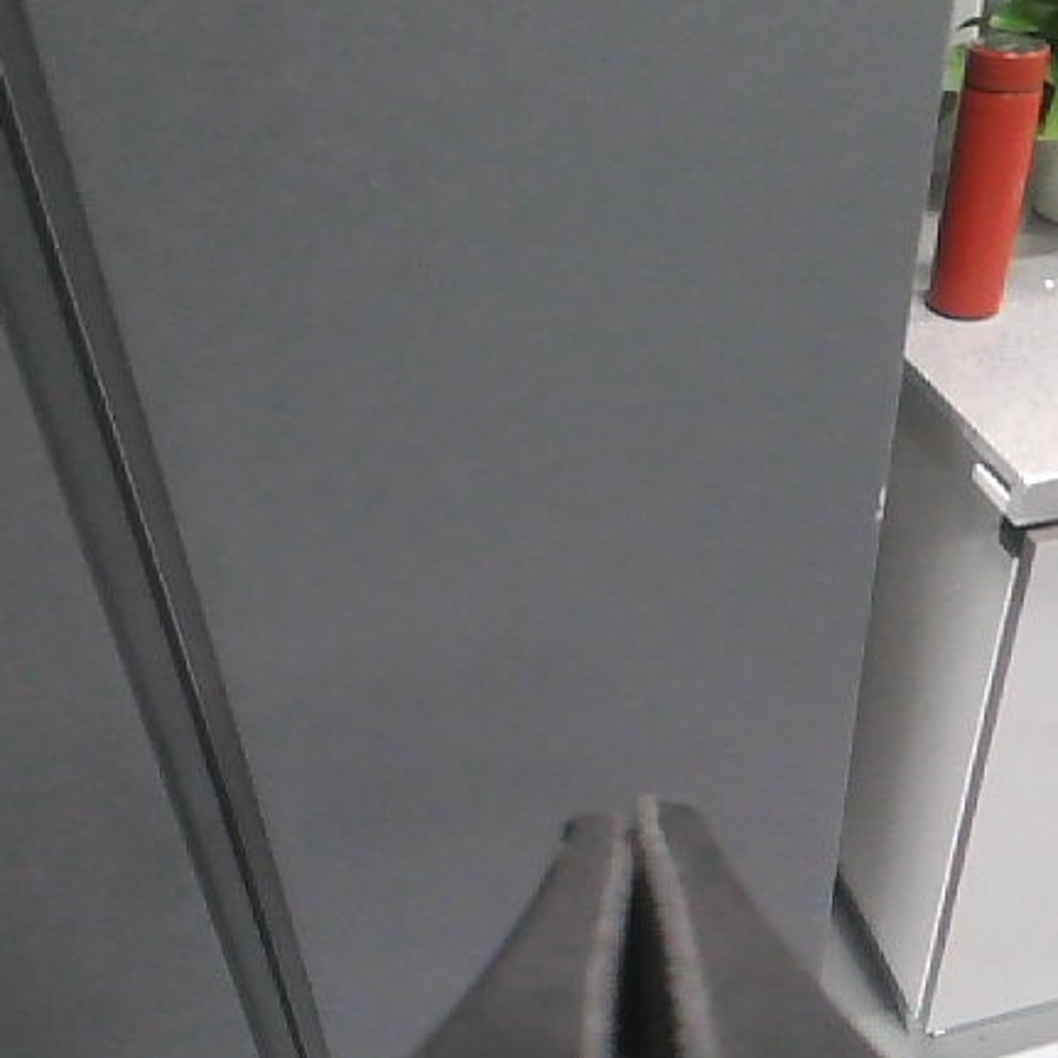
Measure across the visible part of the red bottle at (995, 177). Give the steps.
Real size ~ 6.0 cm
Edge pixels: (950, 170), (1025, 182)
Apparent size = sqrt((1025 - 950)**2 + (182 - 170)**2) = 76 px
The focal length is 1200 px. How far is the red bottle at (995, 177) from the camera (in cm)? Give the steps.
Distance = focal length * real size / apparent size = 1200 * 6.0 / 76 = 94.7 cm
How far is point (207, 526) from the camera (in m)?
0.685
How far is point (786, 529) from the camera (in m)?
0.785
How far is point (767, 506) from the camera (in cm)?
77.0
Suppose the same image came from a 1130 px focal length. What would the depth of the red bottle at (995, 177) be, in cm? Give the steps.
Distance = focal length * real size / apparent size = 1130 * 6.0 / 76 = 89.2 cm
